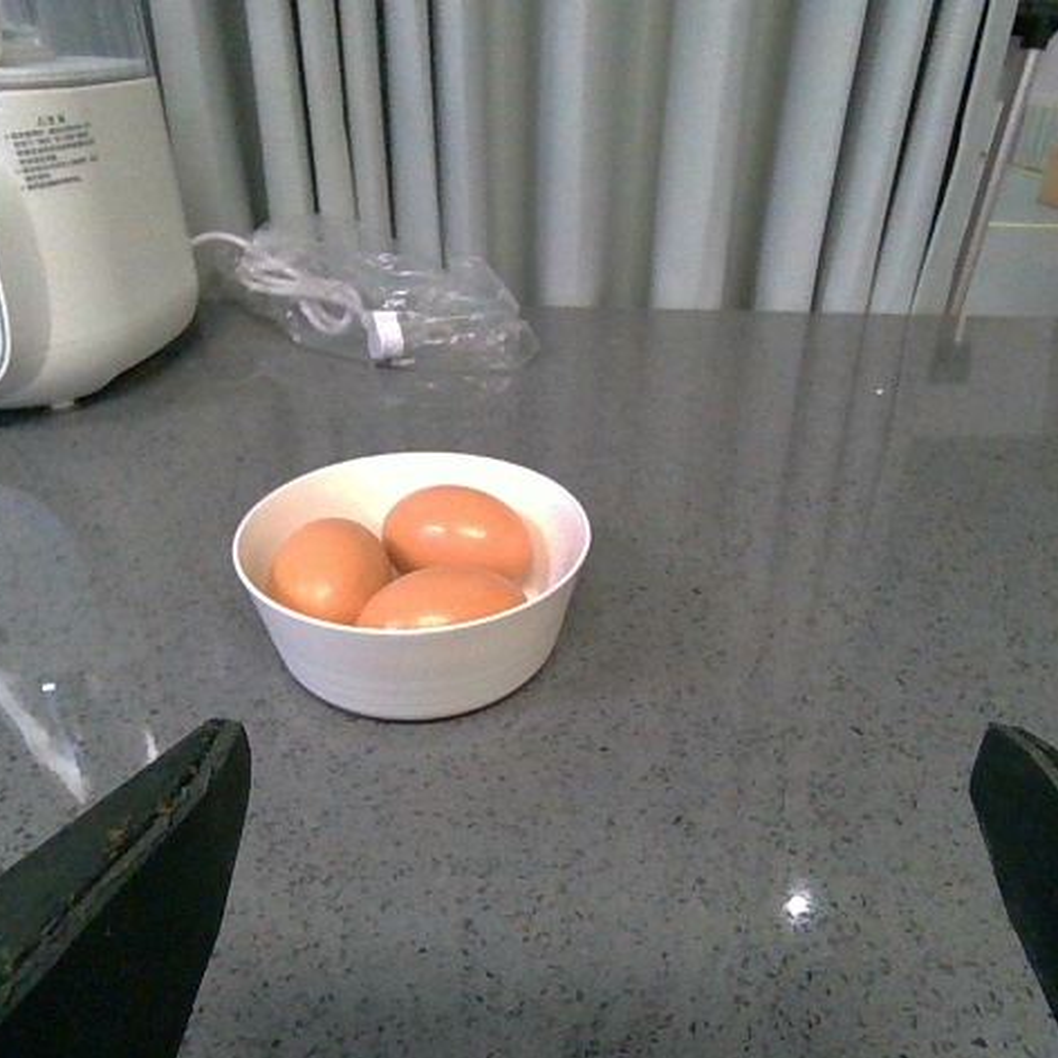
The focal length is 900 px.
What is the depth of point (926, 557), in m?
0.381
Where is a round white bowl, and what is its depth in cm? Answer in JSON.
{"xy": [424, 673], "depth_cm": 26.4}
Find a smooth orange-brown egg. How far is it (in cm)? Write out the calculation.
Location: (440, 525)
Edges: (385, 523), (530, 537)
Size in the image = √((530 − 385)² + (537 − 523)²) = 146 px
Real size ≈ 5.4 cm
Depth = focal length × real size / size in the image = 900 × 5.4 / 146 = 33.3 cm
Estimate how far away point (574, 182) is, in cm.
66.6
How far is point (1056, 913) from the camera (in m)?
0.086
